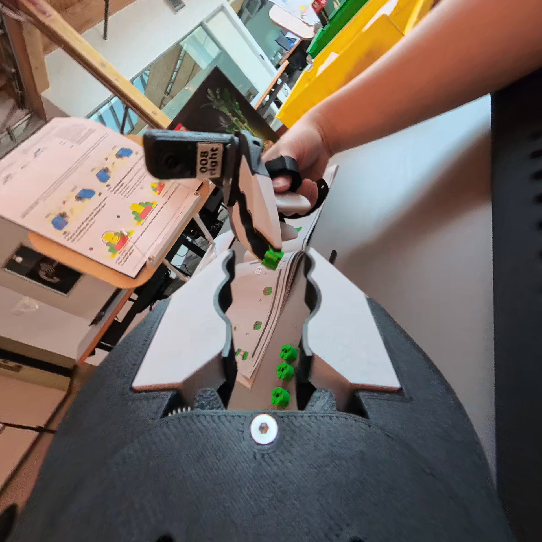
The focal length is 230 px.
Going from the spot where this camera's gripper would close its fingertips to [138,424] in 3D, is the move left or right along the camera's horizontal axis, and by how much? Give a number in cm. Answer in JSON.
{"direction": "left", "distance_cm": 3.1}

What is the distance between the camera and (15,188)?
0.450 meters

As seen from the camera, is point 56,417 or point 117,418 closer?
point 117,418

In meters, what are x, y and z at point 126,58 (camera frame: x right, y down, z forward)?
(-2.483, -3.649, 3.896)

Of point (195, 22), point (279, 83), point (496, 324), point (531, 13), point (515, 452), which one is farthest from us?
point (195, 22)

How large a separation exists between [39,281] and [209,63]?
211.74 inches

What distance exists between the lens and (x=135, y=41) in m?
4.013

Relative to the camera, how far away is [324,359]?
0.226 feet

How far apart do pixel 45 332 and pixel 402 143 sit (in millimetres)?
4806

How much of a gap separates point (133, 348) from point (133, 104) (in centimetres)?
369.7

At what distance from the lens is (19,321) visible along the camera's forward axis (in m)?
3.227

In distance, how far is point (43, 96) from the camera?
319.9cm

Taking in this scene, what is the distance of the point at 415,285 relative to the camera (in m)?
0.191

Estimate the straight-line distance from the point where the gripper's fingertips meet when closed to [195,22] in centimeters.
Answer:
708.6

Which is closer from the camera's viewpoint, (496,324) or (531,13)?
(496,324)

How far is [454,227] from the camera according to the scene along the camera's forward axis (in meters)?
0.195

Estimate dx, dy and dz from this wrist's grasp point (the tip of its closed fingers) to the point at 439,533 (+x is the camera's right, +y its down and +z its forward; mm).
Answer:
(28, 57, -115)

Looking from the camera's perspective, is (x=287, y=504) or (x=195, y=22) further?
(x=195, y=22)

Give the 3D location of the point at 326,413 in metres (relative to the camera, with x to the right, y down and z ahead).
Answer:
(0.013, 0.033, 0.053)

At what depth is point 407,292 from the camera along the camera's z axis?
19.3 cm

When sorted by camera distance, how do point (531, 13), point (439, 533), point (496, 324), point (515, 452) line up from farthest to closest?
point (531, 13), point (496, 324), point (515, 452), point (439, 533)

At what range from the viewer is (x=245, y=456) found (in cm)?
4.6

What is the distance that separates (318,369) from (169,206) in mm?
552

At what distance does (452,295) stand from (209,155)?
0.857 ft

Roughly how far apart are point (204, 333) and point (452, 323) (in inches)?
6.72

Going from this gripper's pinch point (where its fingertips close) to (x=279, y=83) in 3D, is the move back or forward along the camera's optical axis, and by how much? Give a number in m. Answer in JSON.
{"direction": "forward", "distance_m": 2.596}

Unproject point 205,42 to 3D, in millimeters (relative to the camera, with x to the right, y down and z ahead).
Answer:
(-1434, -4972, 4948)
